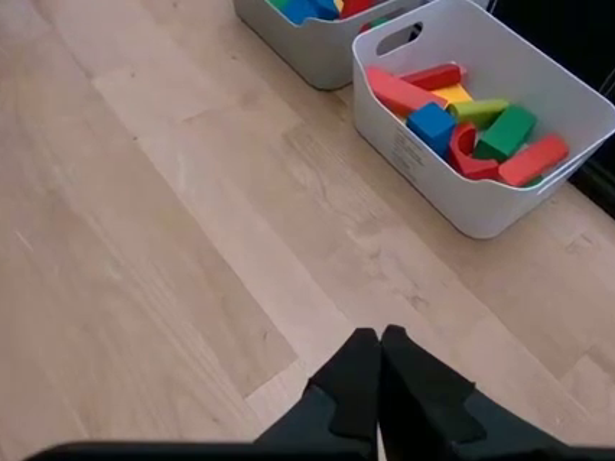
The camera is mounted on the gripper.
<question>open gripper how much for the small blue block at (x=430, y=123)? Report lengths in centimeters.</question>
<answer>3.5</answer>
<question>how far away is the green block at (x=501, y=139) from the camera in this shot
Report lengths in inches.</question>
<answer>16.1</answer>
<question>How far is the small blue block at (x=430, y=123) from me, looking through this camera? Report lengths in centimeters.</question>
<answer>37.1</answer>
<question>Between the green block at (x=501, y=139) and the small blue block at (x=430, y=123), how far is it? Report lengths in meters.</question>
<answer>0.079</answer>
